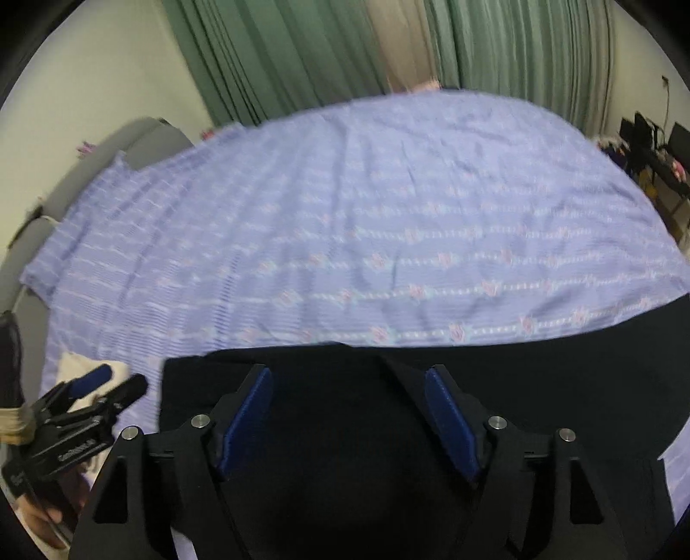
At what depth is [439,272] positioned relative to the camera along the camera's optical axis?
312mm

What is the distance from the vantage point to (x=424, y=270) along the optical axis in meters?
0.32

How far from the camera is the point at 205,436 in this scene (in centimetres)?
6.6

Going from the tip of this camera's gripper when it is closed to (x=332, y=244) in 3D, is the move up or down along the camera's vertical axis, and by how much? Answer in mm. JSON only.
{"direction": "up", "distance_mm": 111}

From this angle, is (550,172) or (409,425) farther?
(550,172)

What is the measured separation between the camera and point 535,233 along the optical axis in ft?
1.03

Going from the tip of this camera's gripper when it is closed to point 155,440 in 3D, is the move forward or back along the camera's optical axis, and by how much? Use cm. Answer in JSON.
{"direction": "back", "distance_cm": 6.8}

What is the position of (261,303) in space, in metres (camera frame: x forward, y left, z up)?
(0.347, 0.119, -0.009)

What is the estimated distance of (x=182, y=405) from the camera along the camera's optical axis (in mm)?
266

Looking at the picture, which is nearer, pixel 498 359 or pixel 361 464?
pixel 361 464

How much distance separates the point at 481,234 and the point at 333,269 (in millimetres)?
212

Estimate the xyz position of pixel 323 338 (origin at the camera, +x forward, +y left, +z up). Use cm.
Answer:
(29.6, 2.9, -4.7)

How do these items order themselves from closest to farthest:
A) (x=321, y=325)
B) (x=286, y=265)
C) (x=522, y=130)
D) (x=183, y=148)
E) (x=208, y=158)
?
(x=321, y=325), (x=286, y=265), (x=522, y=130), (x=208, y=158), (x=183, y=148)

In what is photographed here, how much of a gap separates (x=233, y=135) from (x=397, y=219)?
110.7 cm

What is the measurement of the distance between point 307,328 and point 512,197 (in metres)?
0.39

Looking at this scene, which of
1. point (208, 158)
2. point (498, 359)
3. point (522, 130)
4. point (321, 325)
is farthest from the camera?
point (208, 158)

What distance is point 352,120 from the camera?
0.69 m

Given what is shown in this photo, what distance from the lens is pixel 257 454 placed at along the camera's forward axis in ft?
0.73

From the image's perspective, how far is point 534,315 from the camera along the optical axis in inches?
9.96

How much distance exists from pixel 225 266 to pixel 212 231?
0.13m

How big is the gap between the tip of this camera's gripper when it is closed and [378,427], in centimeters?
12.9

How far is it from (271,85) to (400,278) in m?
1.92

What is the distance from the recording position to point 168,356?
0.34 m

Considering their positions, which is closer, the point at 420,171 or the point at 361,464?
the point at 361,464

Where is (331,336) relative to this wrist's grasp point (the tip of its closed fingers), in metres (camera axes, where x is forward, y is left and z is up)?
(0.167, 0.020, -0.008)

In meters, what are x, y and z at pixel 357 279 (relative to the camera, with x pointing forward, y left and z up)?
(0.332, -0.010, 0.022)

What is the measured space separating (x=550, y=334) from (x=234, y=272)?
1.469 ft
